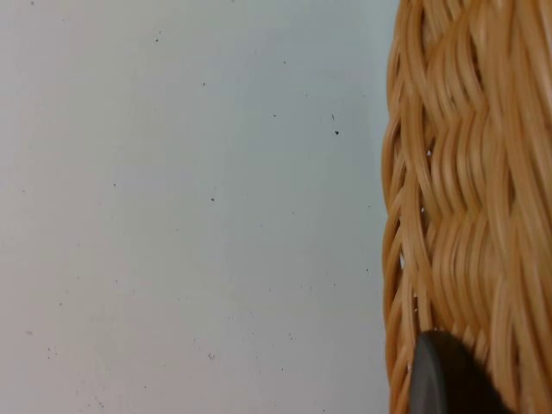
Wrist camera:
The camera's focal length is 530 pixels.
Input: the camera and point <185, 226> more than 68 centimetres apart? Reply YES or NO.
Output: NO
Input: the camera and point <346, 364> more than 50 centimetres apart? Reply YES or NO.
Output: NO
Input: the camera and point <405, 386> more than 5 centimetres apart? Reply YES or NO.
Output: YES
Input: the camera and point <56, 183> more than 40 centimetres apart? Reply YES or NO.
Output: NO
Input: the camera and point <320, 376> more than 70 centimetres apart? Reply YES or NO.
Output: NO
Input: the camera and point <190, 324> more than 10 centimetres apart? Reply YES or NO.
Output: YES
